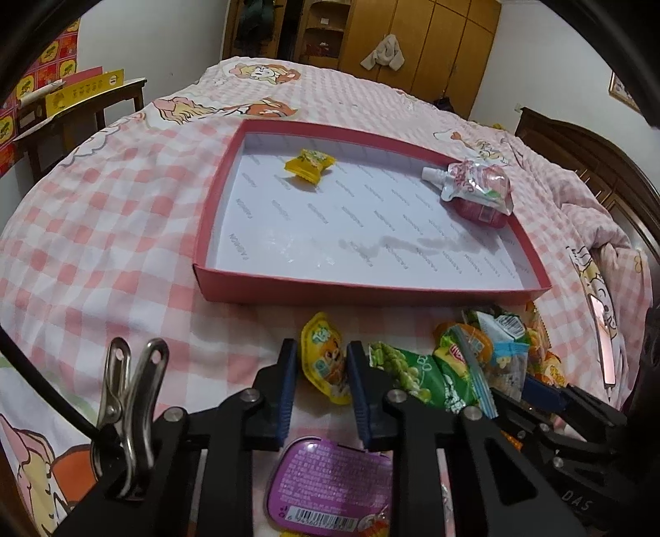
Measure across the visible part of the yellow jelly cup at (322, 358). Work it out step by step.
Actual span ≈ 4.0 cm
Edges: (316, 313), (328, 398)
Apparent span = √((328 - 316)² + (398 - 313)²) = 86 px
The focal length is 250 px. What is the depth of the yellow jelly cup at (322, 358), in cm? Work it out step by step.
Depth = focal length · actual span / apparent span = 250 · 4.0 / 86 = 11.6 cm
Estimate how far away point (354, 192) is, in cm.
20.4
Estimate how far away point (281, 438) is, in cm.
6.9
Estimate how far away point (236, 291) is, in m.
0.117
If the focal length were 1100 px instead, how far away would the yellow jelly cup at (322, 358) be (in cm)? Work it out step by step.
Depth = focal length · actual span / apparent span = 1100 · 4.0 / 86 = 51.2 cm
